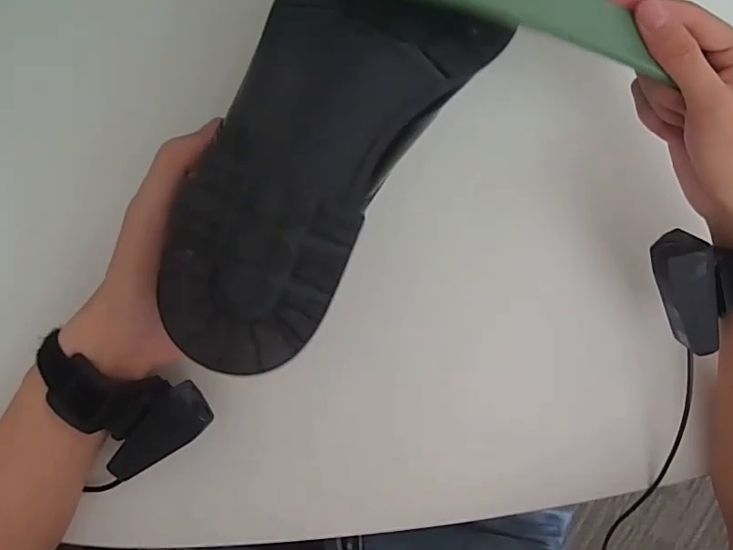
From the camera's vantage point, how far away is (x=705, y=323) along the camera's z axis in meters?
0.266

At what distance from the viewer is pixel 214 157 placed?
0.208 meters

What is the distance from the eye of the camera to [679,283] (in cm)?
26.0

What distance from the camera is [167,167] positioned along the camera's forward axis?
24.1 cm

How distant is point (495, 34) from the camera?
0.236 meters

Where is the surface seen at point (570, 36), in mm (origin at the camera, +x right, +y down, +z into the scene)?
(82, -104, 211)

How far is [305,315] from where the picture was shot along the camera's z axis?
219mm

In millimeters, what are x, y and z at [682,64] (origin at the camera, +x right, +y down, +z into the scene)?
(135, -100, 208)

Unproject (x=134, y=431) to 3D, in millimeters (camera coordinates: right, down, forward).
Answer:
(-129, 80, 279)

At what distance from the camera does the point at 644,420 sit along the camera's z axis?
1.069 feet

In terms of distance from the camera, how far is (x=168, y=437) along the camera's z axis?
283 millimetres

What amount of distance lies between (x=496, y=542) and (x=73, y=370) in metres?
0.346

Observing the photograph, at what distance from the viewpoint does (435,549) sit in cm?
39.5
